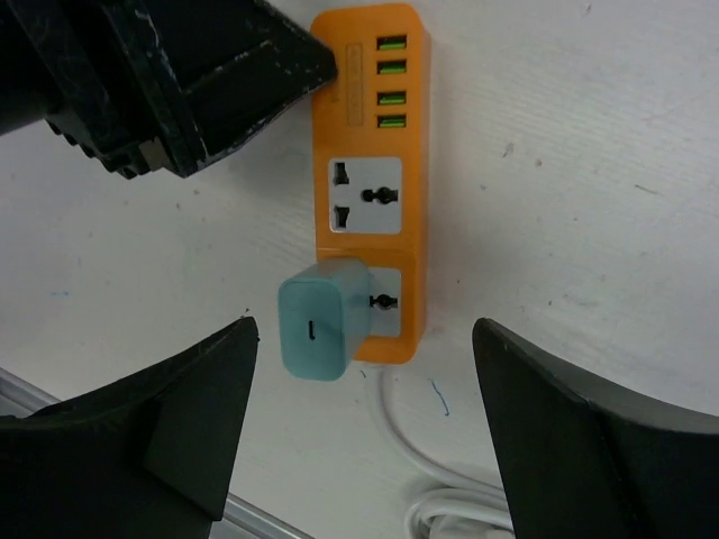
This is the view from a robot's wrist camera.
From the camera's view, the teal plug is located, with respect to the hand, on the left.
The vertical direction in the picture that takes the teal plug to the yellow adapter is up.
